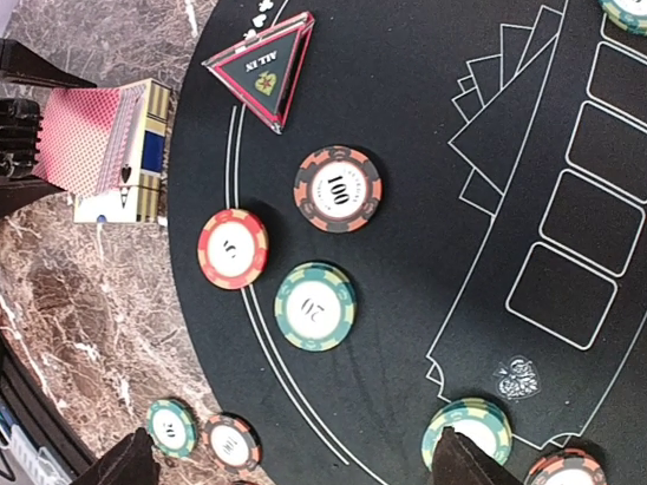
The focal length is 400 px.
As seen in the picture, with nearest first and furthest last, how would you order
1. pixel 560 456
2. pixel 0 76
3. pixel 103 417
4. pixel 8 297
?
pixel 560 456 < pixel 0 76 < pixel 103 417 < pixel 8 297

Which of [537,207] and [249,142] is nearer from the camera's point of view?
[537,207]

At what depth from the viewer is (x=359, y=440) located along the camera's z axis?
0.605 feet

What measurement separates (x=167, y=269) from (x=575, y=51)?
0.254 meters

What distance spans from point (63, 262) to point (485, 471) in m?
0.313

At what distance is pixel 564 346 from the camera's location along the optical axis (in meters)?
0.154

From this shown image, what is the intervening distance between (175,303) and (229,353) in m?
0.047

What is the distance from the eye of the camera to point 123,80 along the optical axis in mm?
254

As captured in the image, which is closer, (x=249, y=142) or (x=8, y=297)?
(x=249, y=142)

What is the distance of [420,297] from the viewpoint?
0.178m

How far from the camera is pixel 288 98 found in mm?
203

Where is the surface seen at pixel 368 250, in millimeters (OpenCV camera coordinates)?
(21, 4, 187)

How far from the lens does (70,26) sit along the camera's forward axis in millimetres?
290

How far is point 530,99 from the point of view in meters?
0.163

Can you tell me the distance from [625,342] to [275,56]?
0.736 ft

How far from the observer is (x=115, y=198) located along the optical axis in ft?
0.731

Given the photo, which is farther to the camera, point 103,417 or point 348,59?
point 103,417

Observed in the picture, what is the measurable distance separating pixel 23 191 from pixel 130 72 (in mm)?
115

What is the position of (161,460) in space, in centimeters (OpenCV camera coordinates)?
(-10.8, 14.9, 23.1)

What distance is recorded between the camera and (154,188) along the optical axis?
22.9 centimetres

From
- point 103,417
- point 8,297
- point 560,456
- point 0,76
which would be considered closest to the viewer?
point 560,456

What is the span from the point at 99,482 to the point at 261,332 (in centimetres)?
14.2

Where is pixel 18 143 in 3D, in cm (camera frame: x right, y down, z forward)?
(-12.6, -4.3, 13.1)
